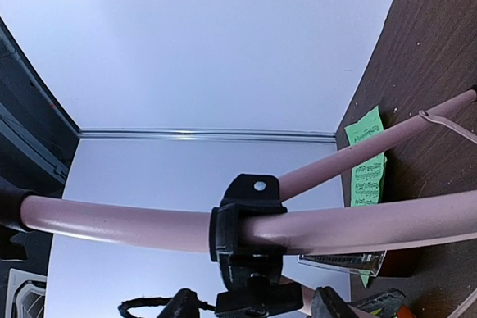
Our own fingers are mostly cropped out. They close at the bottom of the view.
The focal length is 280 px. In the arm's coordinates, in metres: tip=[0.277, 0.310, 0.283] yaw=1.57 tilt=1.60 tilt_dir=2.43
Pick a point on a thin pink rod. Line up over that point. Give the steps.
Thin pink rod: at (307, 177)
Going straight down, the gripper lands at: (281, 302)
Error right in the image ≈ 0.055 m
Error up in the image ≈ 0.033 m
Image right, in the arm's axes = (cos(yaw), sin(yaw)) = (cos(1.57), sin(1.57)) = (0.001, 1.000)
Image up, in the arm's axes = (-sin(yaw), cos(yaw)) = (-1.000, 0.001)
Move = error right × image right + error up × image up = 0.055 × (0.001, 1.000) + 0.033 × (-1.000, 0.001) = (-0.033, 0.055) m
Goal = tip + move = (0.277, 0.310) + (-0.033, 0.055) = (0.244, 0.365) m
Distance to move = √((-0.033)² + 0.055²) = 0.064 m
Lined up already (within 0.02 m)? 0.064 ≥ 0.02, so no
